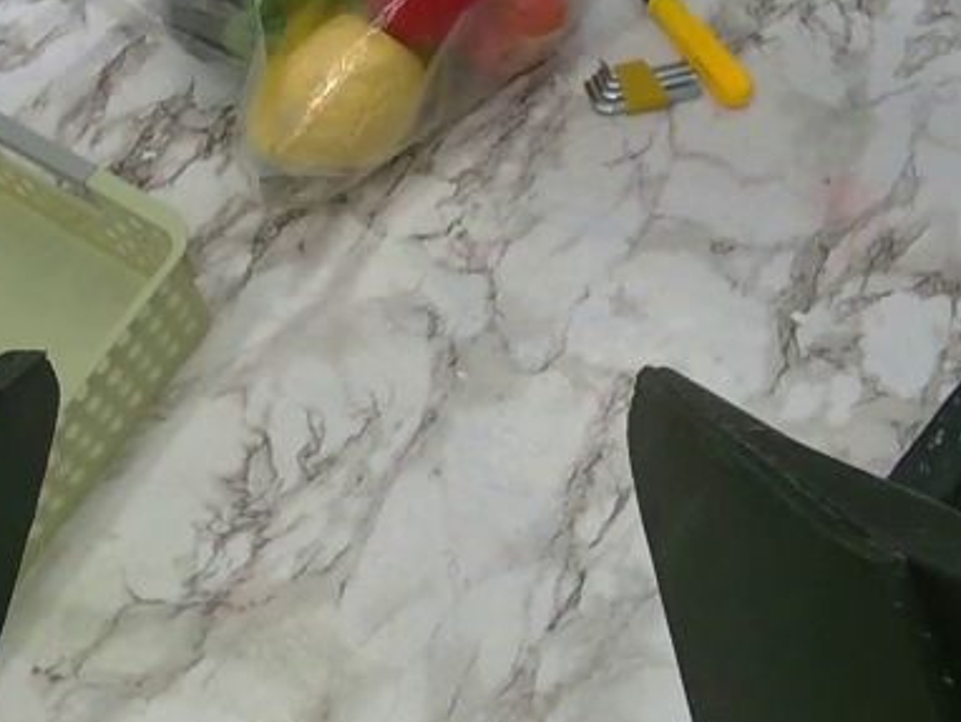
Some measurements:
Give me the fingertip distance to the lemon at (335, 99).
My estimate: 339mm.
